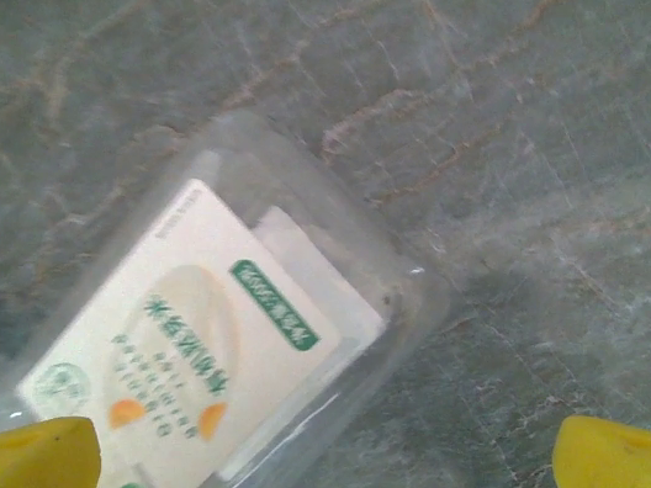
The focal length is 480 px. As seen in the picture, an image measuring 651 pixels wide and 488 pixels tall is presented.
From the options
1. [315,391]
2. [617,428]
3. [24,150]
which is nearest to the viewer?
[617,428]

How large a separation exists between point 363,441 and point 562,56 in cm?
14.4

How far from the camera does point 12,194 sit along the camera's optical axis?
225 millimetres

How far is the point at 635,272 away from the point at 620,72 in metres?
0.063

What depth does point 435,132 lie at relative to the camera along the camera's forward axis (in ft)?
0.549

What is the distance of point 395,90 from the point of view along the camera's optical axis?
17.4cm

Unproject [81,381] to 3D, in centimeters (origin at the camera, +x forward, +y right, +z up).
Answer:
(13.7, -7.1, -4.0)

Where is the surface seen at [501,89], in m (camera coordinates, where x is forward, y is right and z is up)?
(0.162, 0.059, 0.052)

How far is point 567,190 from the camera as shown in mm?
152

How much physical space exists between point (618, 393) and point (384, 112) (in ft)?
0.386

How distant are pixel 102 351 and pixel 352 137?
0.357 ft

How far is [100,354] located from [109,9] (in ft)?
0.541

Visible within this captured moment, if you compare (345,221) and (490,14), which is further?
(490,14)

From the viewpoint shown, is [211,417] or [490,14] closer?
[211,417]

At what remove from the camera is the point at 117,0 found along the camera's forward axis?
0.219 meters

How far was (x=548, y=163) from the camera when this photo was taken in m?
0.155

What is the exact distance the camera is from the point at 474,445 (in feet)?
0.497

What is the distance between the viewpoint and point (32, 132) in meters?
0.226

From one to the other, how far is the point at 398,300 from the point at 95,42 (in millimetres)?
193

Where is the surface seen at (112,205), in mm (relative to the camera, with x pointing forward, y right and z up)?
(206, -91, 17)

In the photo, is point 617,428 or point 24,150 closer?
point 617,428

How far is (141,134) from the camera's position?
0.206 metres

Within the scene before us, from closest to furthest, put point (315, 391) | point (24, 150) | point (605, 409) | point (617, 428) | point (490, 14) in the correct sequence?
point (617, 428) < point (315, 391) < point (605, 409) < point (490, 14) < point (24, 150)
